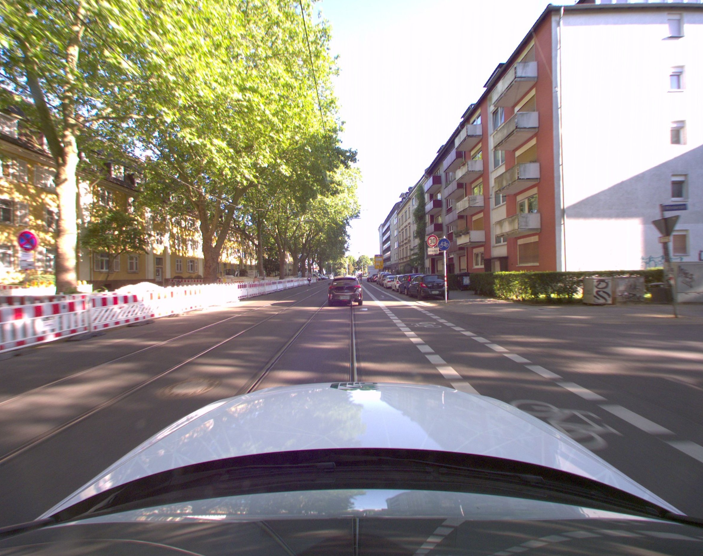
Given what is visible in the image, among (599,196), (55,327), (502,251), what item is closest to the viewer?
(55,327)

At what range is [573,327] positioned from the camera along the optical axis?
24.9ft

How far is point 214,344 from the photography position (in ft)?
21.2

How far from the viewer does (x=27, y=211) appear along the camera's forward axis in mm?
19546

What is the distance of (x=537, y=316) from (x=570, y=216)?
8532 millimetres

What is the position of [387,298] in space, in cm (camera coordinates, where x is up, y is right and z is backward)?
(-124, 221, -1758)

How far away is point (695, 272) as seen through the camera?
11383mm

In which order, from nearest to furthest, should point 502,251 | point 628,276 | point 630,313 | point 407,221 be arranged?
point 630,313 → point 628,276 → point 502,251 → point 407,221

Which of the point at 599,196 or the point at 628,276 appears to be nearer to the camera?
the point at 628,276

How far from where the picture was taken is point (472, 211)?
933 inches

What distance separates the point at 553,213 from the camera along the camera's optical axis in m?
14.9

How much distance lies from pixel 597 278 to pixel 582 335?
6.52 m

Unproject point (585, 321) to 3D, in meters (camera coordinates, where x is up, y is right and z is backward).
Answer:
(-1.26, 6.86, -8.50)

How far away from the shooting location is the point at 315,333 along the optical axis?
7493mm

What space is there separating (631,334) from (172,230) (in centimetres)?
4136

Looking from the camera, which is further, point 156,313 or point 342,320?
point 156,313

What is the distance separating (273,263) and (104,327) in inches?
2530

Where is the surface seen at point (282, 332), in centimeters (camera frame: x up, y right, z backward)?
(-141, -182, -766)

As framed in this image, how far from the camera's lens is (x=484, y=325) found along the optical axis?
26.9ft

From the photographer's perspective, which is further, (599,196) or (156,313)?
(599,196)

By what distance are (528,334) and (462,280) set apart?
50.3ft

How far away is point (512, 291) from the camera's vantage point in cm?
1379

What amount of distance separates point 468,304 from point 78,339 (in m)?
13.5
